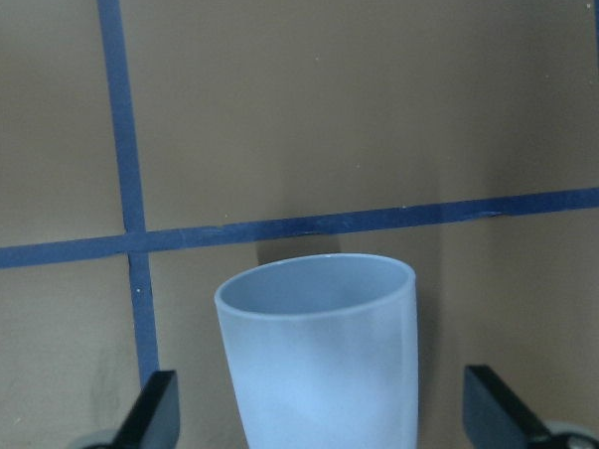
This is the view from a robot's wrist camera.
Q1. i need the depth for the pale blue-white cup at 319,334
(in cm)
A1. 14.9 cm

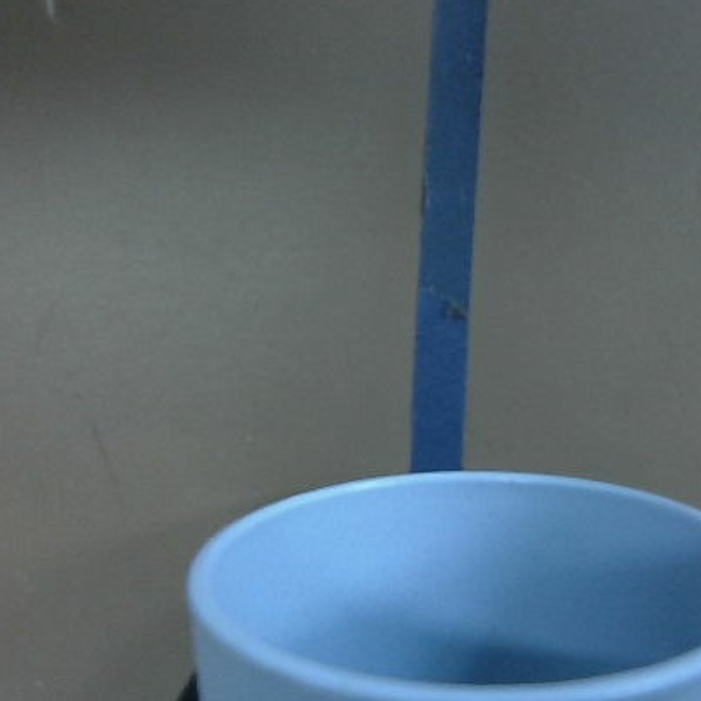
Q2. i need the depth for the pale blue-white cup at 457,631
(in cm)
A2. 14.6 cm

